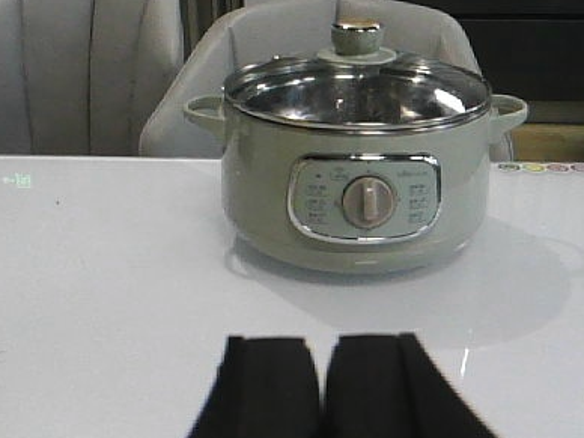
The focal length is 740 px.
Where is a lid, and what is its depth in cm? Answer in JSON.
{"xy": [404, 94], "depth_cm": 60.8}
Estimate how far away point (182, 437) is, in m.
0.45
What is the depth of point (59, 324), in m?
0.56
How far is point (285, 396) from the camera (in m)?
0.10
